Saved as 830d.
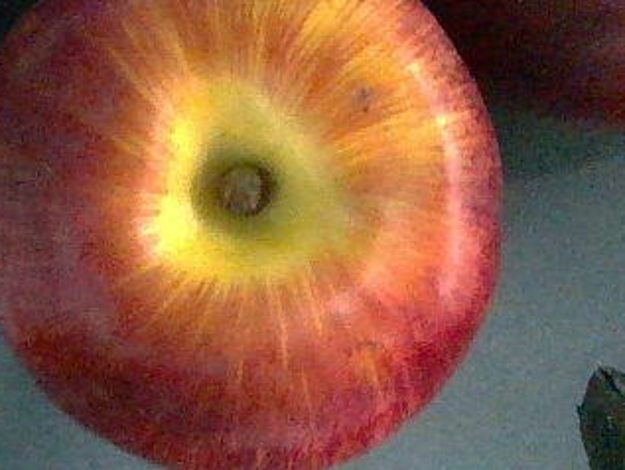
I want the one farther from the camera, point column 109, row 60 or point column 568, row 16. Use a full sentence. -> In this photo, of point column 109, row 60 and point column 568, row 16, the more distant one is point column 568, row 16.
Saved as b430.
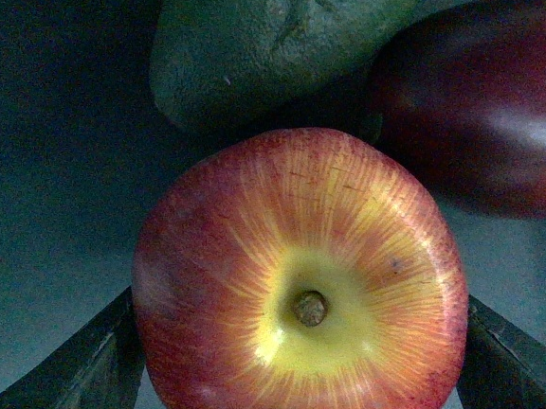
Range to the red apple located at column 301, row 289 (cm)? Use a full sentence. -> Relative to the camera, the red apple located at column 301, row 289 sits at a depth of 7.0 centimeters.
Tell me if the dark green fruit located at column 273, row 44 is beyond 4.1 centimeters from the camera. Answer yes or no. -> Yes
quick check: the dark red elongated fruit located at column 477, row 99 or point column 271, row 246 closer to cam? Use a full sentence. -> When the dark red elongated fruit located at column 477, row 99 and point column 271, row 246 are compared by distance to the camera, the closer is point column 271, row 246.
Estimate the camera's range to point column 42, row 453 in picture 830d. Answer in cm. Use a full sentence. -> The distance between the camera and point column 42, row 453 in picture 830d comes out to 15.6 centimeters.
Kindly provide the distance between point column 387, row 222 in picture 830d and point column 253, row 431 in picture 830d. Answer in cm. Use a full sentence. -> Point column 387, row 222 in picture 830d and point column 253, row 431 in picture 830d are 3.0 centimeters apart.
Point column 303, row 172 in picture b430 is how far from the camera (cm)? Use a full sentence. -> From where the picture was taken, point column 303, row 172 in picture b430 is about 6.9 centimeters away.
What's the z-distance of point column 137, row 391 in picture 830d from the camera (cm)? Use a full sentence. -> Relative to the camera, point column 137, row 391 in picture 830d sits at a depth of 9.3 centimeters.
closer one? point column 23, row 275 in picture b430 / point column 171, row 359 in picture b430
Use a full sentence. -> Between point column 23, row 275 in picture b430 and point column 171, row 359 in picture b430, the one more in the foreground is point column 171, row 359 in picture b430.
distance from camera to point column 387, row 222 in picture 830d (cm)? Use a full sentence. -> The distance between the camera and point column 387, row 222 in picture 830d comes out to 9.6 centimeters.
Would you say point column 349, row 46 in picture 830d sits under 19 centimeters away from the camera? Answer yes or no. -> Yes
